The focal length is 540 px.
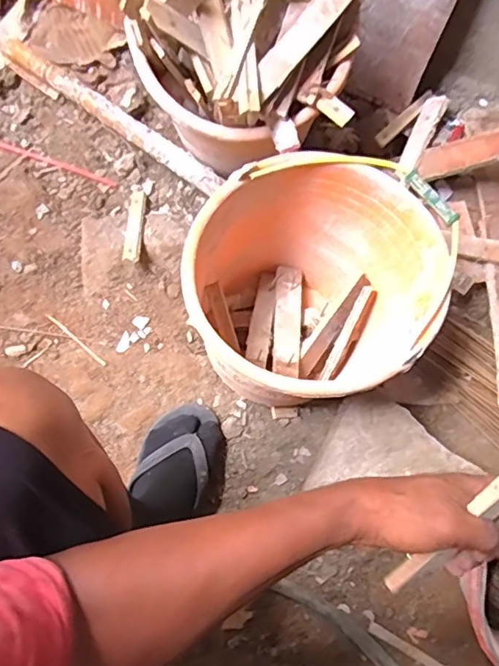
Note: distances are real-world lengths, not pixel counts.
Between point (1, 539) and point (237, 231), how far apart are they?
1.595 feet

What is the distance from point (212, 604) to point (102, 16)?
98.7 cm

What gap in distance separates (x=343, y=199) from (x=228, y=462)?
39.4 cm

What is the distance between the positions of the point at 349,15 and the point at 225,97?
0.199 metres

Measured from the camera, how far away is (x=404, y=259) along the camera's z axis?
73.4cm

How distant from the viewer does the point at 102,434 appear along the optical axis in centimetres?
79.0

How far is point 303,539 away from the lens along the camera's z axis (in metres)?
0.368

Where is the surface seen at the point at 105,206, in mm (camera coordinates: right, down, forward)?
(-239, -202, 912)

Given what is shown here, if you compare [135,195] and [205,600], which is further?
[135,195]

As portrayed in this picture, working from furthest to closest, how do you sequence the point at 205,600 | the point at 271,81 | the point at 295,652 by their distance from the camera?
the point at 295,652, the point at 271,81, the point at 205,600

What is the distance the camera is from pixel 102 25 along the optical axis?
98.6 cm

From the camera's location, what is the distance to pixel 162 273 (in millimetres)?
858

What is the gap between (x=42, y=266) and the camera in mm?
849

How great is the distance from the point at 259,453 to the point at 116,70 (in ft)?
2.300

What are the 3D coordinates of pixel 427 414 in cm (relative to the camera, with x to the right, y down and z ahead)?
(27.6, 13.1, 84.7)

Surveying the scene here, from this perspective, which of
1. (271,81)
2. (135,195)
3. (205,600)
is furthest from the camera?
(135,195)

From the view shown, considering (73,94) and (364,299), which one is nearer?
(364,299)

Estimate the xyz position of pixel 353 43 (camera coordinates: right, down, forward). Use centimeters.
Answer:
(12.5, -34.9, 72.8)

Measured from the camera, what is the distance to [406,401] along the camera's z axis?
858 mm

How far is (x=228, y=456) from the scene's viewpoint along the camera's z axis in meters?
0.785

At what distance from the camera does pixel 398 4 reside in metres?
0.885

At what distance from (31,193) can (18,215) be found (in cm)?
4.7

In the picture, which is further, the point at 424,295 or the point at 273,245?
the point at 273,245
